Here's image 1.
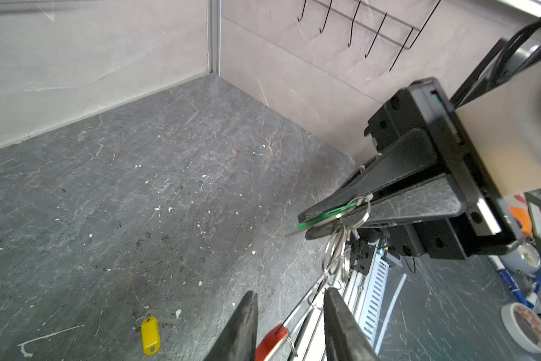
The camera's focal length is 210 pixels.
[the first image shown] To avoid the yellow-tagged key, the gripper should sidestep right.
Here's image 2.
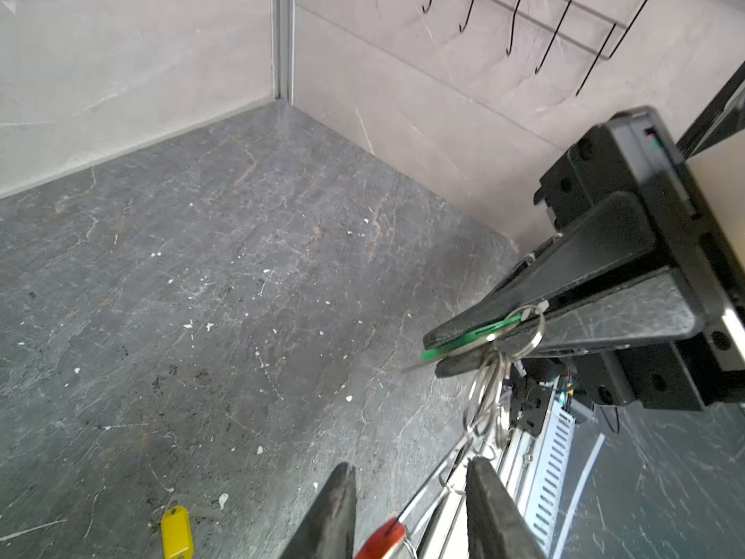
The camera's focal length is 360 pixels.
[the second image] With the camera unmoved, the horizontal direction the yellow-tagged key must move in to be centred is right.
